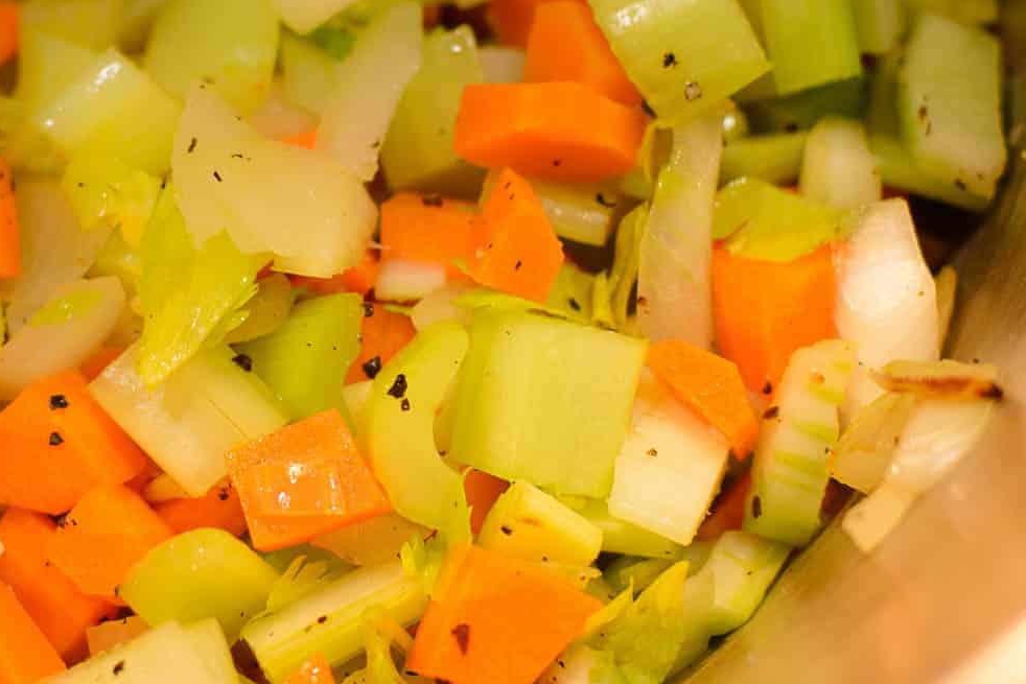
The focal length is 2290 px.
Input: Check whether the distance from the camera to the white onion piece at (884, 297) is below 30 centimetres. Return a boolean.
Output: true
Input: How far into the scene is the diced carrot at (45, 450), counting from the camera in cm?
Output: 18.4
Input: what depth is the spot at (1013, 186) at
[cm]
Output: 19.4
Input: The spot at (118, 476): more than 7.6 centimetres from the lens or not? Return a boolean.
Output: true
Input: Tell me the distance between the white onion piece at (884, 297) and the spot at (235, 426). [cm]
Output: 5.4
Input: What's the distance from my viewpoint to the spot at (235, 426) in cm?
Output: 18.4
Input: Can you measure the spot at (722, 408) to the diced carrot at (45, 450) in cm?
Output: 5.4
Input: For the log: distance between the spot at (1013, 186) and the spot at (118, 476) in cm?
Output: 7.9
